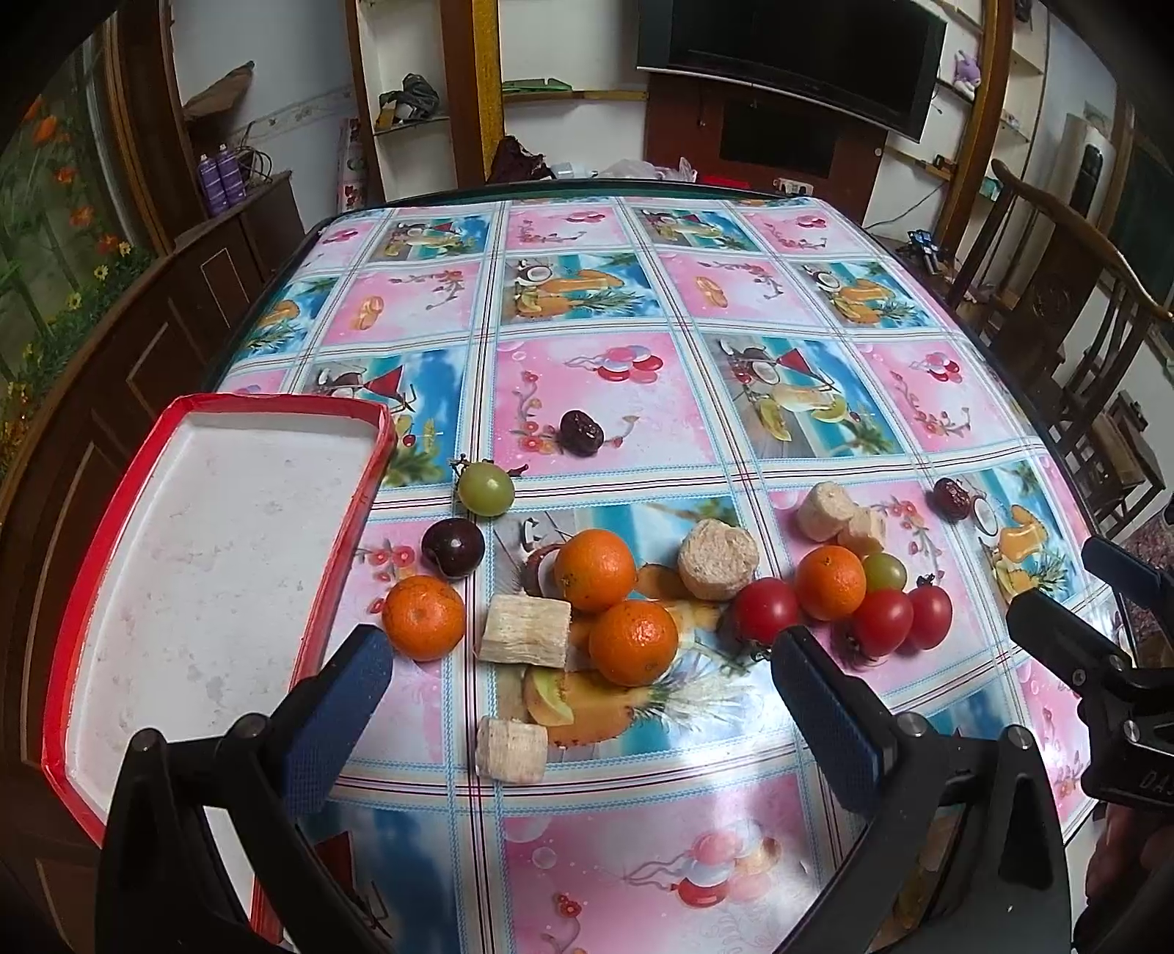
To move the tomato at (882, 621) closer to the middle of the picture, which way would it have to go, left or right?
left

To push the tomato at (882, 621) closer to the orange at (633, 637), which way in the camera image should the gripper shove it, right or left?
left

